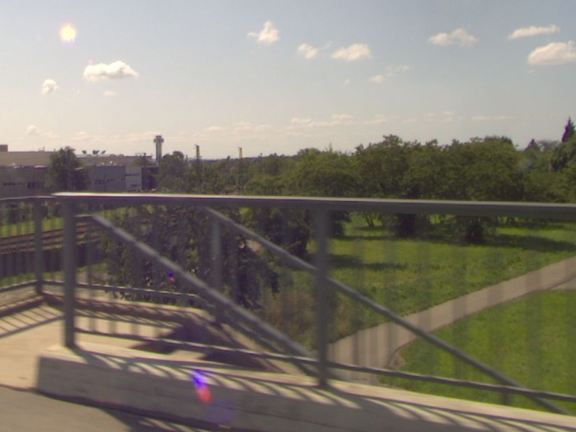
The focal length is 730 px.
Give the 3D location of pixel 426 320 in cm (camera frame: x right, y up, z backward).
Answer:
(767, -574, -4611)

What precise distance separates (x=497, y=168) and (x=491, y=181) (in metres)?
1.98

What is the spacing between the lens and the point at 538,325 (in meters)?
45.0

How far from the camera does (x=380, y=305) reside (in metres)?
48.5

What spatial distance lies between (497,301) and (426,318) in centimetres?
861

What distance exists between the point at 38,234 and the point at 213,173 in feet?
90.8

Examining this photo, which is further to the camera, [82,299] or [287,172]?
[287,172]

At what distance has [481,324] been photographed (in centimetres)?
4386

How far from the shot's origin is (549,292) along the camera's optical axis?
184ft

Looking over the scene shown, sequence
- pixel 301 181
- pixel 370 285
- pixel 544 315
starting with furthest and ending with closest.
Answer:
pixel 301 181 → pixel 370 285 → pixel 544 315

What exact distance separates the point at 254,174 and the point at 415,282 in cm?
1940

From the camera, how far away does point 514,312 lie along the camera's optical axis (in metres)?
47.8

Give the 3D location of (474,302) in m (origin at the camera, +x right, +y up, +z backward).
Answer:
(11.76, -5.32, -52.80)

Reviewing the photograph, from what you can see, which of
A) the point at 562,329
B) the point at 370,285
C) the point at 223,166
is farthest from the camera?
the point at 370,285

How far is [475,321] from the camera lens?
4452 centimetres

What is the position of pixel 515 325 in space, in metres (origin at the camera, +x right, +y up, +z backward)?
(11.93, -5.63, -44.54)

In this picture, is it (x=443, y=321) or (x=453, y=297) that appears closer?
(x=443, y=321)

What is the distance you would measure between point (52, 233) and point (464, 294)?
166 ft

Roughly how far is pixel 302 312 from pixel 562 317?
15983 millimetres

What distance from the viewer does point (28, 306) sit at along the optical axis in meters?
45.5

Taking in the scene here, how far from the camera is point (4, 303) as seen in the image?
46.6 m

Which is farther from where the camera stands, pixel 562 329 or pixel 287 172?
pixel 287 172

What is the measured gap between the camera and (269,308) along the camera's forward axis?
39517mm
